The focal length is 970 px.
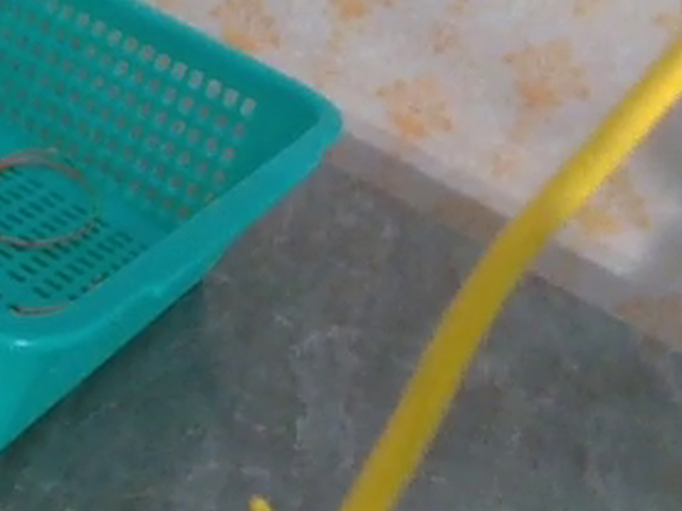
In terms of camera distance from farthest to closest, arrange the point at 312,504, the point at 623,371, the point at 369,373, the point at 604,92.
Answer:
the point at 604,92 → the point at 623,371 → the point at 369,373 → the point at 312,504

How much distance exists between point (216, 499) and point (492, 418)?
0.544ft

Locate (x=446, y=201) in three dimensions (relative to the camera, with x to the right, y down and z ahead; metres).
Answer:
(0.074, -0.039, 0.708)

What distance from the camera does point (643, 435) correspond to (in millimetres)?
534

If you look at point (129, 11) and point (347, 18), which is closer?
point (129, 11)

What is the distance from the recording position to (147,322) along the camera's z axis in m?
0.444

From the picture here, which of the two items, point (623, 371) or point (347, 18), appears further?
point (347, 18)

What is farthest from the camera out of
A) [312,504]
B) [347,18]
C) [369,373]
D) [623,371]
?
[347,18]

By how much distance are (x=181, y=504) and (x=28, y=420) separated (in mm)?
71

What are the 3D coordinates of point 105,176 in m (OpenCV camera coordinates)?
(-0.130, -0.044, 0.524)

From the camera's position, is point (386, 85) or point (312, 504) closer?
point (312, 504)

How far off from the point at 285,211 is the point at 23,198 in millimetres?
160

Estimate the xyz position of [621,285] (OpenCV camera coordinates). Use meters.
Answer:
(0.188, 0.019, 0.683)

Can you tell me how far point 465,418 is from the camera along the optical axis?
496 millimetres

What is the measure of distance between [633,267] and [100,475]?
0.417m

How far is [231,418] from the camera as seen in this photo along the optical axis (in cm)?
43.8

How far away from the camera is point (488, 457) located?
0.478 meters

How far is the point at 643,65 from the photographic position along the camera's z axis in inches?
24.34

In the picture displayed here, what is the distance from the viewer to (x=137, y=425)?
1.359 feet

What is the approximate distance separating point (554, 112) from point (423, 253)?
0.136 m

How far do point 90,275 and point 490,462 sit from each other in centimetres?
21.3

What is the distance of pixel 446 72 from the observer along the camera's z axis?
0.669 m

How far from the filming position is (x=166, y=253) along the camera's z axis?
0.335 m
